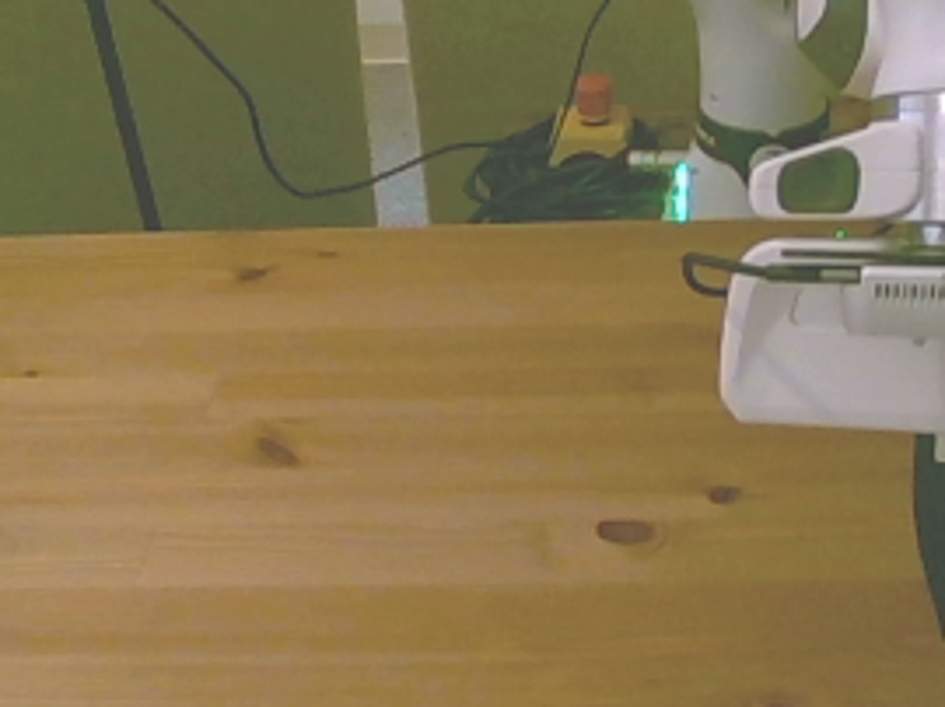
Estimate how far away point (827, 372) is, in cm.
52.9
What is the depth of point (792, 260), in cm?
52.3
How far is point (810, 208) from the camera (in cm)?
51.0
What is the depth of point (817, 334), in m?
0.529
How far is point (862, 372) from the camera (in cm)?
52.4
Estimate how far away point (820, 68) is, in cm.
57.8
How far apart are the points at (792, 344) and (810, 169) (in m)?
0.069
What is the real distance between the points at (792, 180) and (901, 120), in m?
0.045
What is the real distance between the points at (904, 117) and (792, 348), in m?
0.099
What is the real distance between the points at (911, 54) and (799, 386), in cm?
13.1
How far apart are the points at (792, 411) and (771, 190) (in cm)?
8.7
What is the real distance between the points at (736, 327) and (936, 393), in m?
0.079
